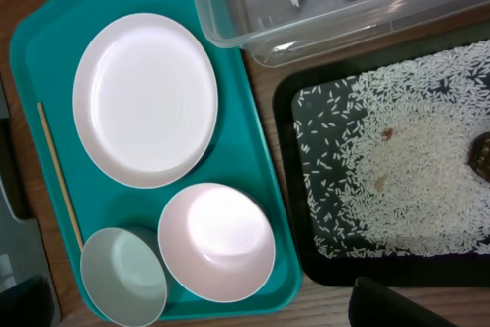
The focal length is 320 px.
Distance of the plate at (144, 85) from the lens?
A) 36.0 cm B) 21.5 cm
A) 36.0 cm
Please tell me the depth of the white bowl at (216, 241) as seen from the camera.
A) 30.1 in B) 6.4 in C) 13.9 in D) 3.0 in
C) 13.9 in
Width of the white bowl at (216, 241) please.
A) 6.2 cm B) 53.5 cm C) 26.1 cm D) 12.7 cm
D) 12.7 cm
